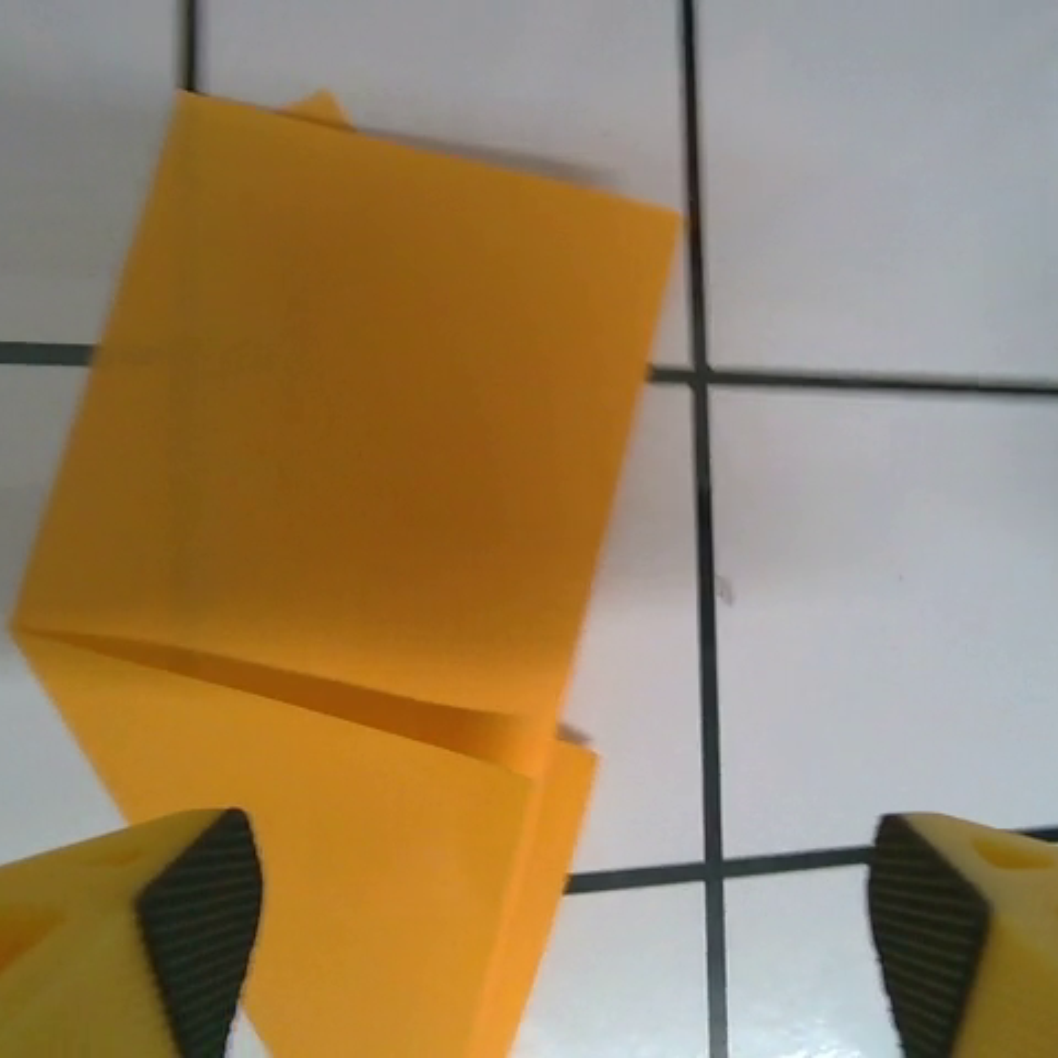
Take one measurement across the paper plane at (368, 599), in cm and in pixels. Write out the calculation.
Real size ~ 9.8 cm
Endpoints: (49, 500), (571, 663)
Apparent size = sqrt((571 - 49)**2 + (663 - 500)**2) = 547 px
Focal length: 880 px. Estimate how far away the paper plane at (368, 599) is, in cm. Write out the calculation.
Distance = focal length * real size / apparent size = 880 * 9.8 / 547 = 15.8 cm
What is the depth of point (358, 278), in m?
0.164
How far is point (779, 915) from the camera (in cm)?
17.7
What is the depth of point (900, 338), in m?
0.191
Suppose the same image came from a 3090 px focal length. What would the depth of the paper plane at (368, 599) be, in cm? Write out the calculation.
Distance = focal length * real size / apparent size = 3090 * 9.8 / 547 = 55.4 cm
